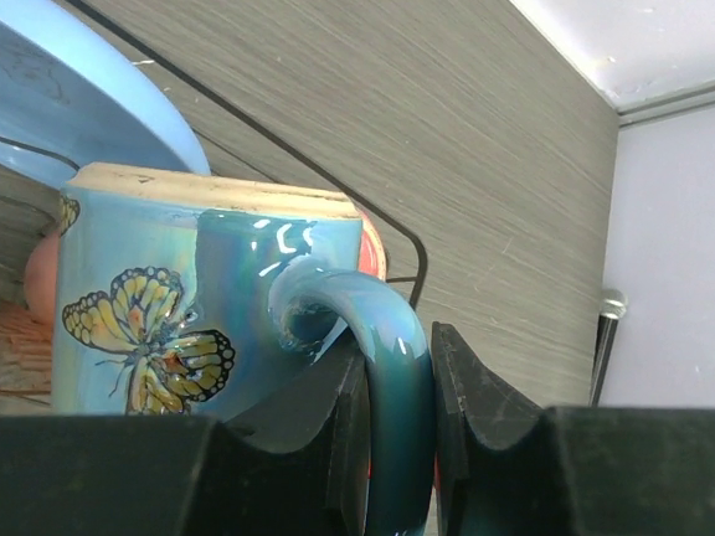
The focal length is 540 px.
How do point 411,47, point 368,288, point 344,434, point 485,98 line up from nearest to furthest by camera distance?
point 344,434, point 368,288, point 411,47, point 485,98

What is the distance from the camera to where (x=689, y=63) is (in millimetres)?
741

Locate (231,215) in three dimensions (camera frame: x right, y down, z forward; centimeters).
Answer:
(-3.0, -1.3, 13.1)

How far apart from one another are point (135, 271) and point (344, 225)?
52 millimetres

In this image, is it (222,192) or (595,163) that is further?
(595,163)

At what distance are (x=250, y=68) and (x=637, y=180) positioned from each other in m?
0.665

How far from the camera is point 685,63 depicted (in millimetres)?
743

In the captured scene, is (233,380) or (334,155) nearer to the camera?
(233,380)

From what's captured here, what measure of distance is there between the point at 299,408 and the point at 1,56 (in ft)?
0.859

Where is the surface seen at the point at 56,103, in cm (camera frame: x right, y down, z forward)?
(-15.2, -8.4, 28.7)

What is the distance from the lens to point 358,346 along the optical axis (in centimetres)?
11.8

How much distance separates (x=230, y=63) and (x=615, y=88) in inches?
25.95

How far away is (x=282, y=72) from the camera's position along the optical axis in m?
0.473

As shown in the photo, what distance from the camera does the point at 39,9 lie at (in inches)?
7.43

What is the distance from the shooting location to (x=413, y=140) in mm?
563

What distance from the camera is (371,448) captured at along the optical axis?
112 mm

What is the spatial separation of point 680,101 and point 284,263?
885 mm

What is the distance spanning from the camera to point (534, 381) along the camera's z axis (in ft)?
2.192

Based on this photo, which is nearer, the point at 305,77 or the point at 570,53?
the point at 305,77

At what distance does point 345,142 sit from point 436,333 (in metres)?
0.405

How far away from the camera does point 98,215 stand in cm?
13.3

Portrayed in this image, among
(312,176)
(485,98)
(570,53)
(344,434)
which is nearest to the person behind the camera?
(344,434)

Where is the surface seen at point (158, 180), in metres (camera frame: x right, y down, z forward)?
(-0.048, -0.021, 0.135)
